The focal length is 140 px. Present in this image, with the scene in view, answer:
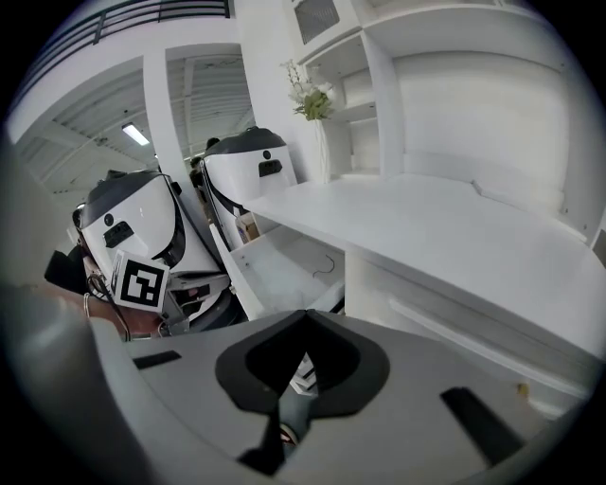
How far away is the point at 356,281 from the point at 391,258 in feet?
0.232

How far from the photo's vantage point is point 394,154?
41.8cm

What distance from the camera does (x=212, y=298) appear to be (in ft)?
2.421

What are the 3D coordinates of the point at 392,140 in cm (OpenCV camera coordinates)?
(28.7, -34.0, 38.3)

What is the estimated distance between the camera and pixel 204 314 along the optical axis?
69.3cm

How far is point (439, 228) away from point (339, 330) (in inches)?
7.03

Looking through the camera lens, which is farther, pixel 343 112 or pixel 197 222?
pixel 197 222

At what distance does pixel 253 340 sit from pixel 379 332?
0.069 meters

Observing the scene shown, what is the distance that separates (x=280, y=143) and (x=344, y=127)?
1.385 ft

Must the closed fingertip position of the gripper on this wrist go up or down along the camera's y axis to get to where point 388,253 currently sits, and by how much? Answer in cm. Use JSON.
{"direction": "up", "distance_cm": 4.1}

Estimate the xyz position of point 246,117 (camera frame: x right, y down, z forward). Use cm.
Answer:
(-176.8, -359.0, 321.6)

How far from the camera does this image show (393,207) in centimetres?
21.6

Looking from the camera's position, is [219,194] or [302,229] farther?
[219,194]

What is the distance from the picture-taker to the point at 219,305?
760 mm

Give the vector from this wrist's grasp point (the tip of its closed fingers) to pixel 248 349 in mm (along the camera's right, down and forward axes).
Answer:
(-21, -2, -51)

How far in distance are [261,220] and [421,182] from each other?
1.773 ft

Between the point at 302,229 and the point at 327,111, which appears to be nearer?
the point at 302,229

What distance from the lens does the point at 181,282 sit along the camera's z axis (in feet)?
0.595

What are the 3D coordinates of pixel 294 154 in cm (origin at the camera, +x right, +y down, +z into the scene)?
(-10.6, -67.7, 101.9)

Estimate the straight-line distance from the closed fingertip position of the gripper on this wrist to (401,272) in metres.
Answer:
0.098

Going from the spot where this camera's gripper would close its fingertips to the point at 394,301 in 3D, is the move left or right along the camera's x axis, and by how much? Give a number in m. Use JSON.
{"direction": "right", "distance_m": 0.107}

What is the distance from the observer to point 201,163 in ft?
2.388

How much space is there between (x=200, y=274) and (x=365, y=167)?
0.788m

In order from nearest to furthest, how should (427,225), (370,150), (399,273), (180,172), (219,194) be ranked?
(399,273)
(427,225)
(370,150)
(219,194)
(180,172)

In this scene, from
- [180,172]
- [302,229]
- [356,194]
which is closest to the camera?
[302,229]

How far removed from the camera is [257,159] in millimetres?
704

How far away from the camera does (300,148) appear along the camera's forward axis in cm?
93.5
